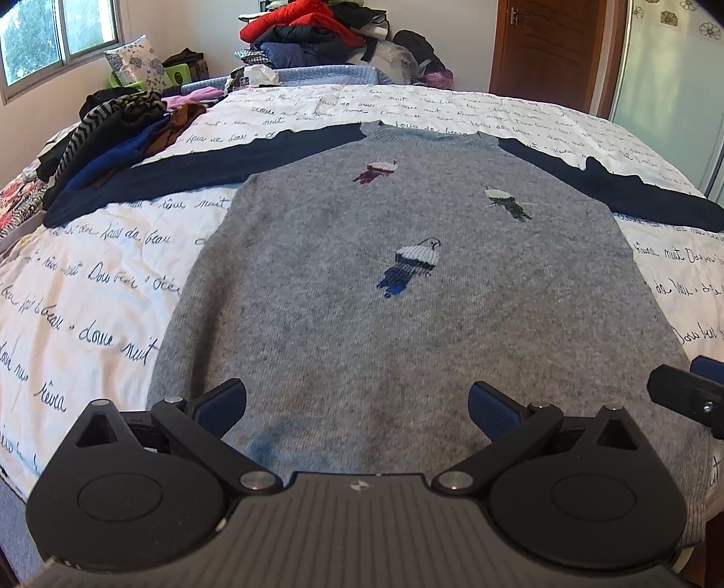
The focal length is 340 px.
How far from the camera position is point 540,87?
6.313 ft

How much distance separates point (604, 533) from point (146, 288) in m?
0.34

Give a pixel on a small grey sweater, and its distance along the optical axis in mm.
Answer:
[398,281], 277 mm

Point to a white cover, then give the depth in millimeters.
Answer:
(91, 289), 265 millimeters

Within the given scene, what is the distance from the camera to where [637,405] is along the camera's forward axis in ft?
0.59

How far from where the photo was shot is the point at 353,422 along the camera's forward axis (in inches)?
7.69

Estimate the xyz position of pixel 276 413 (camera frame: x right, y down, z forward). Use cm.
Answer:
(-5.1, 6.8, 19.9)

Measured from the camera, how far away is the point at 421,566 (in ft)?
0.13

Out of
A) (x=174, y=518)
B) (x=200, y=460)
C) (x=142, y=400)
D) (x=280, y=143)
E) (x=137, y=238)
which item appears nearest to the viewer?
(x=174, y=518)

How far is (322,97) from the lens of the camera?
0.67 meters

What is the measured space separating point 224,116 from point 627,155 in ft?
2.98

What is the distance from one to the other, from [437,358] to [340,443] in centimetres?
8.8

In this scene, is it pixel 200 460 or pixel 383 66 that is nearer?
pixel 200 460

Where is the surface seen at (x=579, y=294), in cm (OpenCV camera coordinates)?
(20.6, -0.9, 26.4)

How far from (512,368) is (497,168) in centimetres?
31.6

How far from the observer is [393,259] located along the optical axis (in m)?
0.29

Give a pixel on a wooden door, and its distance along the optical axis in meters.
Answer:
[551, 49], 1.667 meters

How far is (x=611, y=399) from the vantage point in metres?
0.19

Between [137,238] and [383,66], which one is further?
[383,66]

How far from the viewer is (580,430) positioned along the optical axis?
0.08 m
